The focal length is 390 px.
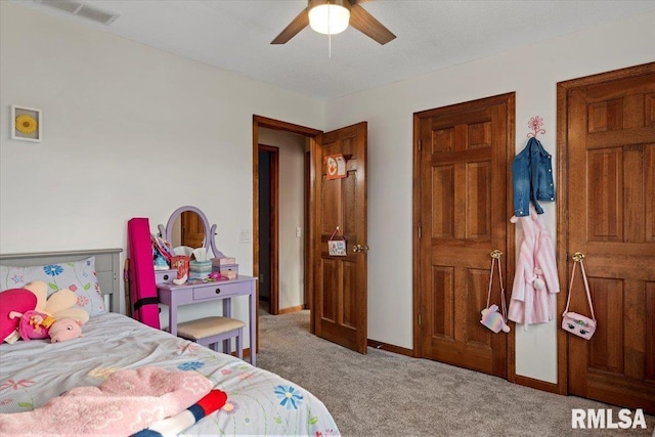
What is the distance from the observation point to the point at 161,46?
9.64 feet

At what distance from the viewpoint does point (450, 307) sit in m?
3.31

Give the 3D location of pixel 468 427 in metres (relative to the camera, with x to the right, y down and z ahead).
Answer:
(0.82, 1.21, 2.28)

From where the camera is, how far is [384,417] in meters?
2.40

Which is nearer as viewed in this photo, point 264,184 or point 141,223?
point 141,223

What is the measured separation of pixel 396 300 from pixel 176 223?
80.5 inches

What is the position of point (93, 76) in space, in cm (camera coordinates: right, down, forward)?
(-159, -97, 267)

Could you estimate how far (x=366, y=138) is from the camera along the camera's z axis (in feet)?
12.0

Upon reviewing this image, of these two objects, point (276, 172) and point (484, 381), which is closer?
point (484, 381)

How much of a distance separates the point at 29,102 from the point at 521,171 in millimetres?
3260

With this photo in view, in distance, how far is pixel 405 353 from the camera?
140 inches

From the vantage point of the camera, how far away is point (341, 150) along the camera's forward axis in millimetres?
3918

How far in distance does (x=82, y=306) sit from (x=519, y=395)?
113 inches

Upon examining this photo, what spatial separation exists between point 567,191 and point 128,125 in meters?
3.15

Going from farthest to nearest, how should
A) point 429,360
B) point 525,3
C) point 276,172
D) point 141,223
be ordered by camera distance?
point 276,172, point 429,360, point 141,223, point 525,3

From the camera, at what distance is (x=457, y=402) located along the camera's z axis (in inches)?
102

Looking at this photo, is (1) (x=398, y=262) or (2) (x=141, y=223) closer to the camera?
(2) (x=141, y=223)

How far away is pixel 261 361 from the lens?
337cm

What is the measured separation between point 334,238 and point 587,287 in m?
2.15

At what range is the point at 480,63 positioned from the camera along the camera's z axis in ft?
10.3

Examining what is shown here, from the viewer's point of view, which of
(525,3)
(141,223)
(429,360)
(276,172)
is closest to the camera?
(525,3)

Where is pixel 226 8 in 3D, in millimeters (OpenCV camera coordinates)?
(-615, -1279, 2391)

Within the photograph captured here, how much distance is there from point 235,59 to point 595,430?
11.6 feet
